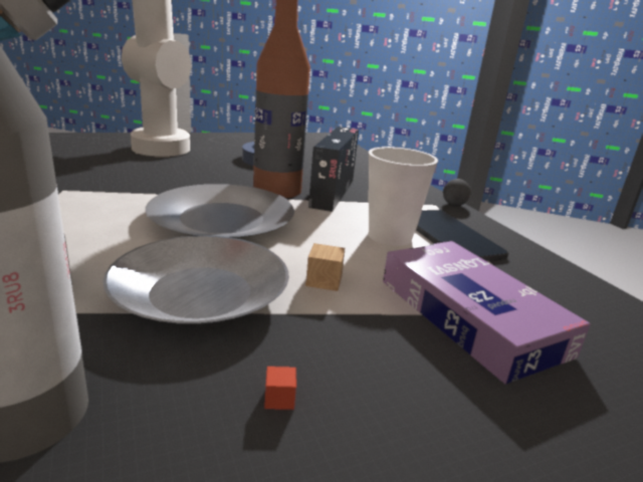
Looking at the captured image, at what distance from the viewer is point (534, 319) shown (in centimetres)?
39.3

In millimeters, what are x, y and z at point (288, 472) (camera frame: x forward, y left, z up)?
(283, 19, -137)

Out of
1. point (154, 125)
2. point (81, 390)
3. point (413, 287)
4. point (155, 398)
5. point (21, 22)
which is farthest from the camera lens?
point (154, 125)

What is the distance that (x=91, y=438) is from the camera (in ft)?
0.961

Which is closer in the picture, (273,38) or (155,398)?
(155,398)

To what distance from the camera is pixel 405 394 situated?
1.157ft

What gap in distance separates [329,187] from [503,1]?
6.911 feet

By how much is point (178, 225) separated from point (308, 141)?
22.49 inches

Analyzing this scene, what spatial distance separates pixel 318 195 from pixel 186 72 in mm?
370

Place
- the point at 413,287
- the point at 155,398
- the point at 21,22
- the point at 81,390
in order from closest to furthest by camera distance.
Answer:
the point at 81,390 < the point at 155,398 < the point at 413,287 < the point at 21,22

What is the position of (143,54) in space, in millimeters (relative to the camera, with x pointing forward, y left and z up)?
(795, 297, 310)

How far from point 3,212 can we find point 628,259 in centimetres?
275.4

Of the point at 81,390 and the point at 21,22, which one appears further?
the point at 21,22

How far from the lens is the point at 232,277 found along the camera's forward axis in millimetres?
478

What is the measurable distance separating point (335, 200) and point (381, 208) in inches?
4.70

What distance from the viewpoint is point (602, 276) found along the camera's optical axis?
7.176 feet

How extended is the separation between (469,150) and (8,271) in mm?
2581

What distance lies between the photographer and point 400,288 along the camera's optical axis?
0.478 m

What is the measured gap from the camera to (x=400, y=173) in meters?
0.544

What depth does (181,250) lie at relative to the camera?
0.497m

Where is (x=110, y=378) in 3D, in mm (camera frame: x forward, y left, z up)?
(341, 151, -98)

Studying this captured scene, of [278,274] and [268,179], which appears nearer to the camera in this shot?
[278,274]

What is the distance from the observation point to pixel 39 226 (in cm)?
24.2
